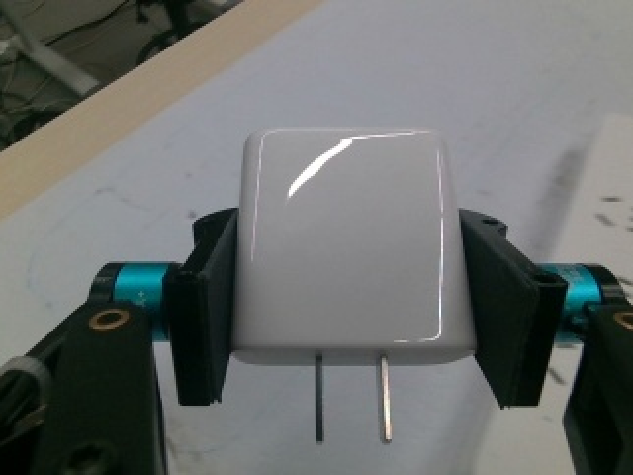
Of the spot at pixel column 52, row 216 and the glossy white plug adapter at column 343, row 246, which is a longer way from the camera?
Ranking the spot at pixel column 52, row 216 and the glossy white plug adapter at column 343, row 246 by depth, the farther comes out as the spot at pixel column 52, row 216.
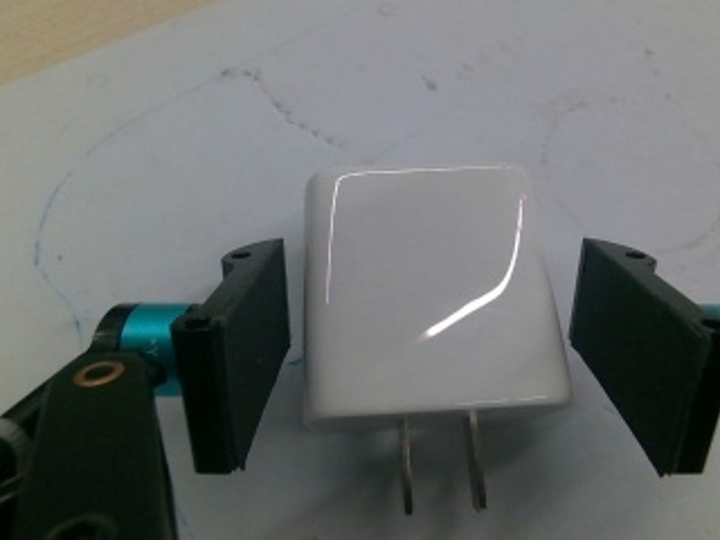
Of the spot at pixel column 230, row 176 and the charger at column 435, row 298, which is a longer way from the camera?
Ranking the spot at pixel column 230, row 176 and the charger at column 435, row 298 by depth, the farther comes out as the spot at pixel column 230, row 176.
